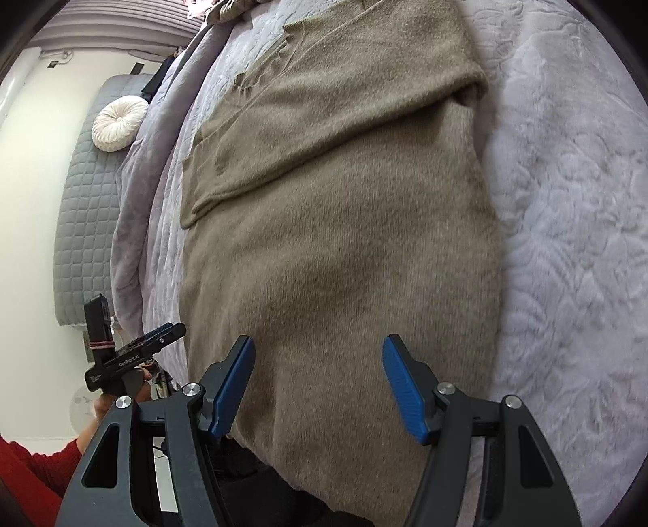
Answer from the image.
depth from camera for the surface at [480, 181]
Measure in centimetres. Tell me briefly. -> The surface at [480, 181] has a depth from the camera of 9.7cm.
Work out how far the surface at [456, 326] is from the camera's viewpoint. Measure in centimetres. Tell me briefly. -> The distance between the lens and the surface at [456, 326] is 10.6cm.
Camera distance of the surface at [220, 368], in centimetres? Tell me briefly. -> The distance from the camera to the surface at [220, 368] is 9.1cm.
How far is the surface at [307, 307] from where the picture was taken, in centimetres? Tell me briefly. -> The camera sees the surface at [307, 307] at a depth of 17.0cm.
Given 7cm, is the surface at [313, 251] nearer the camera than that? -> no
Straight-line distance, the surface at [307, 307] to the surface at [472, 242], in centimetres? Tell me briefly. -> A straight line from the surface at [307, 307] to the surface at [472, 242] would be 11.2cm long.
